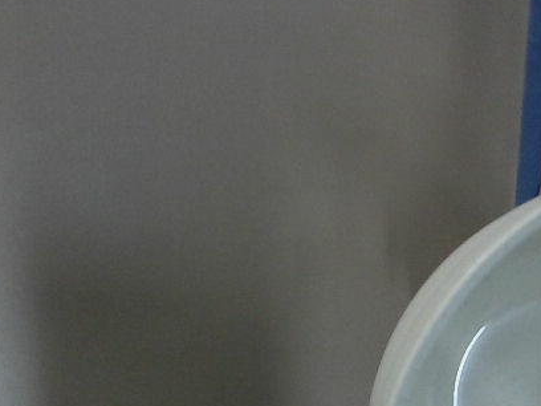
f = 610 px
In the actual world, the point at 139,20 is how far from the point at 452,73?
108 mm
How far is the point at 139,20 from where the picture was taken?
211 mm
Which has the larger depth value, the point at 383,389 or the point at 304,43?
the point at 304,43
